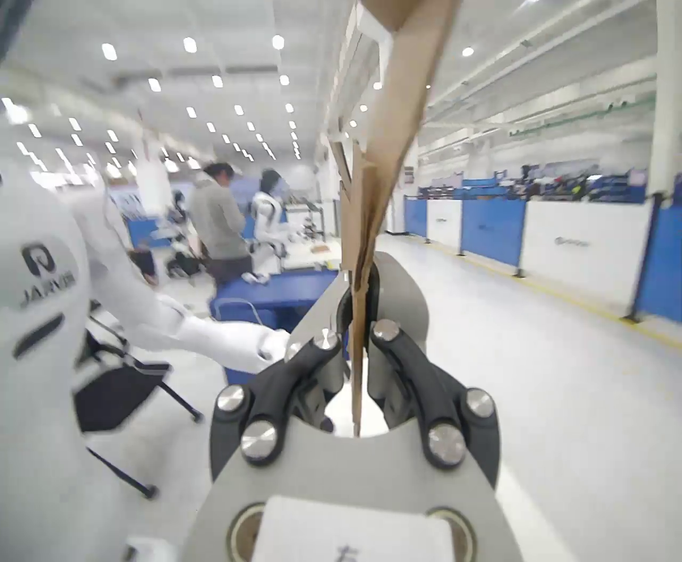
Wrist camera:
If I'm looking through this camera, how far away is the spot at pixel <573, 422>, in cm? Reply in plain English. The estimated depth of the spot at pixel <573, 422> from the camera is 138.9 cm.
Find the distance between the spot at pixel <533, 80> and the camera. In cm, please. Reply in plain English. The z-distance from the camera to the spot at pixel <533, 80> is 440.7 cm.
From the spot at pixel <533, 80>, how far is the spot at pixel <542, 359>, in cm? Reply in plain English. The spot at pixel <533, 80> and the spot at pixel <542, 359> sit about 515.4 cm from each other.
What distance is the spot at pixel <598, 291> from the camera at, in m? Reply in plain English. From the lens, the spot at pixel <598, 291> is about 2.691 m away.
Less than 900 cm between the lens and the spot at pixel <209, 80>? Yes
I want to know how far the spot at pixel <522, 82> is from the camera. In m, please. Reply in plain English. Seen from the camera, the spot at pixel <522, 82> lies at a depth of 4.573 m.
